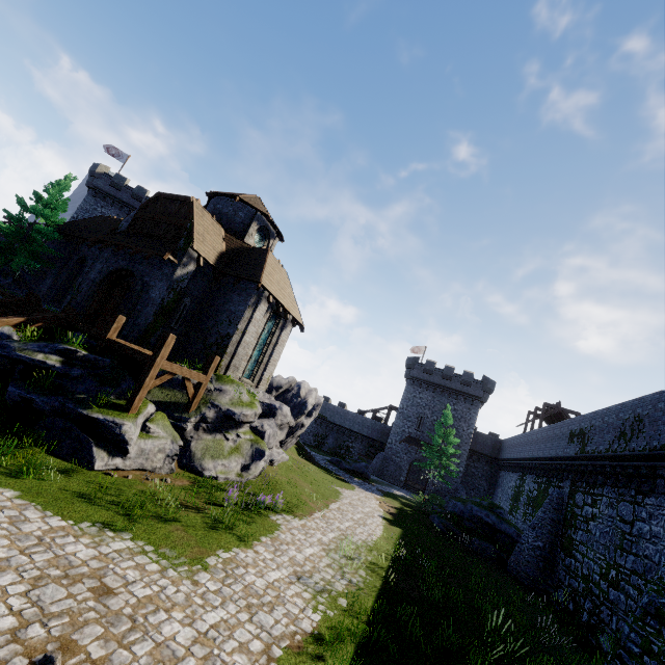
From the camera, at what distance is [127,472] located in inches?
459

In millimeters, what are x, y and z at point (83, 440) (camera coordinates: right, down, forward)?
(-8204, 3545, 10961)

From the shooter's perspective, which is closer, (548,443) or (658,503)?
(658,503)

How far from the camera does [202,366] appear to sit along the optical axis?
18.8m

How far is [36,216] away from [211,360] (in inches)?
763

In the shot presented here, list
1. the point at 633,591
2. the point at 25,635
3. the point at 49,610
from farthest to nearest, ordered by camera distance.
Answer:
the point at 633,591 > the point at 49,610 > the point at 25,635

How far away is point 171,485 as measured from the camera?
12094 mm

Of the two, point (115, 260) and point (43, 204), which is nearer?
point (115, 260)

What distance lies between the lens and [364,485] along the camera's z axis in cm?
3058

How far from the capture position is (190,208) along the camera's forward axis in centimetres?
1914

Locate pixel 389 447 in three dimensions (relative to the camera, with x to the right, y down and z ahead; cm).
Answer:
(766, 1553, 4497)

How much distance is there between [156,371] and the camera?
41.7 feet

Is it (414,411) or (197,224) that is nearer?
(197,224)

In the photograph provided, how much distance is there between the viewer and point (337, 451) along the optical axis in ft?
165

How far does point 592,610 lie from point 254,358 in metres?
20.6

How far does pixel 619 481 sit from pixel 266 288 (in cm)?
1985

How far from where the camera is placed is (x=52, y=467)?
30.0ft

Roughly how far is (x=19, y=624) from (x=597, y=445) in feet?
71.4

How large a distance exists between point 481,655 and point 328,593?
4.60m

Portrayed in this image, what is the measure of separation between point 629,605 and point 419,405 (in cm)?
3362

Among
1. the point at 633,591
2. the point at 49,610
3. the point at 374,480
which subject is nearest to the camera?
the point at 49,610

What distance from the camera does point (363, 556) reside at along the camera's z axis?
13.0 m

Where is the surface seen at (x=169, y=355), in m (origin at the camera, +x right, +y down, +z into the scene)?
(-9.29, 1.34, 19.00)
